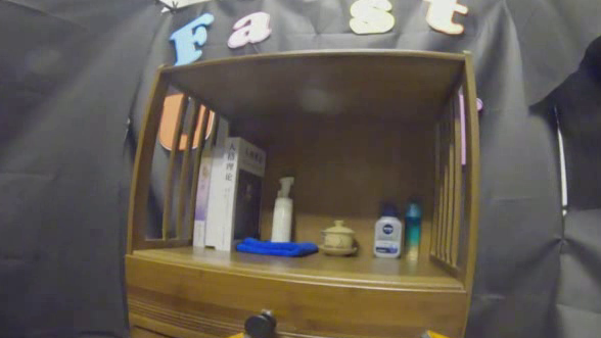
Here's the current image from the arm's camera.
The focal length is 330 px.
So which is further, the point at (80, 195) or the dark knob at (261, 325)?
the point at (80, 195)
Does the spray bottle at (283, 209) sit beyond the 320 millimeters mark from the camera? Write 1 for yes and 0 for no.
1
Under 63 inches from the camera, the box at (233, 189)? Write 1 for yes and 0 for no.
1
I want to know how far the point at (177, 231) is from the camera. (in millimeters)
656 millimeters
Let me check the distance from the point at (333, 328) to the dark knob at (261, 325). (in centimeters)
9.7 centimeters
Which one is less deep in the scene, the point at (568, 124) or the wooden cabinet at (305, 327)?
the wooden cabinet at (305, 327)
